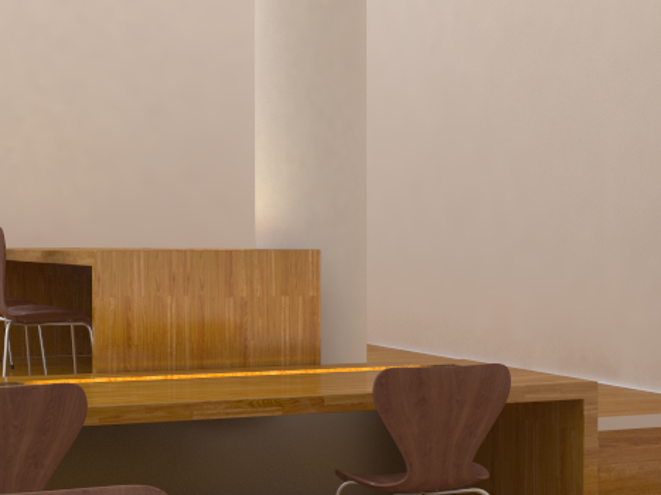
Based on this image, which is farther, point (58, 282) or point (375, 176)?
point (375, 176)

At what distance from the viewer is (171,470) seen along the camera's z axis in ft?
12.8

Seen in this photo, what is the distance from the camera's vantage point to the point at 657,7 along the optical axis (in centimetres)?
537

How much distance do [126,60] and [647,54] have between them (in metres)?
3.40

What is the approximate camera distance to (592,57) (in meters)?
5.78

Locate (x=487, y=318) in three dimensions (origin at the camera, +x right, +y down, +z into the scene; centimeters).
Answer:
(81, 37, 660)

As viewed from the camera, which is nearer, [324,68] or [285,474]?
[285,474]

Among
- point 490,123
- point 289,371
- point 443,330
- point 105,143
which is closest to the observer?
point 289,371

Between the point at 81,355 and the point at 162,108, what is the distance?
1676 mm

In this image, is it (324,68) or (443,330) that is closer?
(324,68)

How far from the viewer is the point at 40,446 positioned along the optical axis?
8.94 feet

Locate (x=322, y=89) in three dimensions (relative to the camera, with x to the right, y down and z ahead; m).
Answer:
(-0.03, -0.58, 4.62)

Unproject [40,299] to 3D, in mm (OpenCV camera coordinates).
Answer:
(-1612, 286, 6882)

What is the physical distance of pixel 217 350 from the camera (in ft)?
13.1

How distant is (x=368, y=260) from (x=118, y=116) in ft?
5.87

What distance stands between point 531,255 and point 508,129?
0.67 m

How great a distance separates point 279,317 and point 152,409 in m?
1.04

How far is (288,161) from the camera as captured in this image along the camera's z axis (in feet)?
15.2

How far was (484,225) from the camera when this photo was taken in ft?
21.7

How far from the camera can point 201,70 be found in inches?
307

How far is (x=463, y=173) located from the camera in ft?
22.4

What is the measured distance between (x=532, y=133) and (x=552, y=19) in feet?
1.82

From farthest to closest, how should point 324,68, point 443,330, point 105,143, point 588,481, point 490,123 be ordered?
point 105,143 > point 443,330 > point 490,123 > point 324,68 > point 588,481
